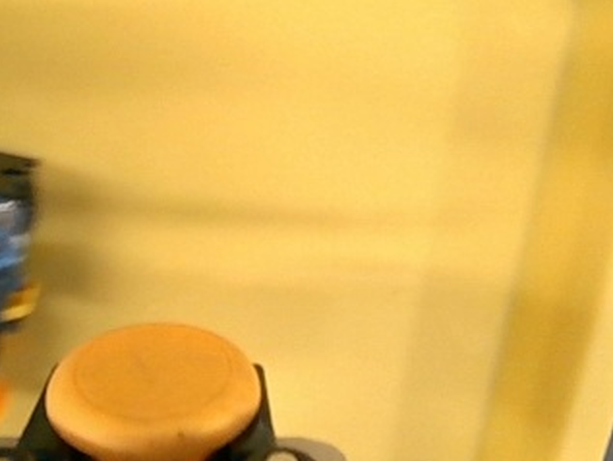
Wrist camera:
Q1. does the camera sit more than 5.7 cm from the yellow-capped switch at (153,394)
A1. yep

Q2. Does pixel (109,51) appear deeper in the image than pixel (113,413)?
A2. yep

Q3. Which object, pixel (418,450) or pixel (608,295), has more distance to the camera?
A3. pixel (418,450)

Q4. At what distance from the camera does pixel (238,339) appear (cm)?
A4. 24.2

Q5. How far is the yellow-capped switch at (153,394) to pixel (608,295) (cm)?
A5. 14.3

